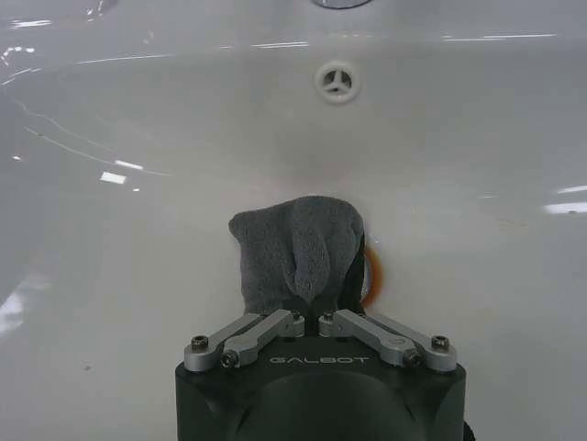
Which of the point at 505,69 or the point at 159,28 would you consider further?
the point at 159,28

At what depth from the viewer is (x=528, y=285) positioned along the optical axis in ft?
0.766

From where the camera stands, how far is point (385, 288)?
26.2 cm

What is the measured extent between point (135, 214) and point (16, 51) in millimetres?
147

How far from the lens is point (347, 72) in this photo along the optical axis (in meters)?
0.222

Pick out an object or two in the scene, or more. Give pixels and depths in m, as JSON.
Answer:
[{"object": "white washbasin", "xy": [138, 231], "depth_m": 0.286}]

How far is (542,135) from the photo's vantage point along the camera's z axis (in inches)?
8.66

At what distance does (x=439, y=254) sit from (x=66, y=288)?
28.2 centimetres

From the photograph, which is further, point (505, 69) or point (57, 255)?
point (57, 255)

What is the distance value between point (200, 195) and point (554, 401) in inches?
10.75

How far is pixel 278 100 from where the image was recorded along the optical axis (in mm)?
245

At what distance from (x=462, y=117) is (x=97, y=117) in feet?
0.846

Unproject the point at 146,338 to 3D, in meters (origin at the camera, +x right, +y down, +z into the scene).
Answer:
(-0.103, 0.082, 0.255)

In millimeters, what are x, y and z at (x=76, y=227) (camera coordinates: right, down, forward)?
(-169, 3, 281)

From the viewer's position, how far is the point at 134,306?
0.266 m

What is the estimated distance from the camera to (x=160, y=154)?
0.282 m

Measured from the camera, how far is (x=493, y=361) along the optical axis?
0.223 metres

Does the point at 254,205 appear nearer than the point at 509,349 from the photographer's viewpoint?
No
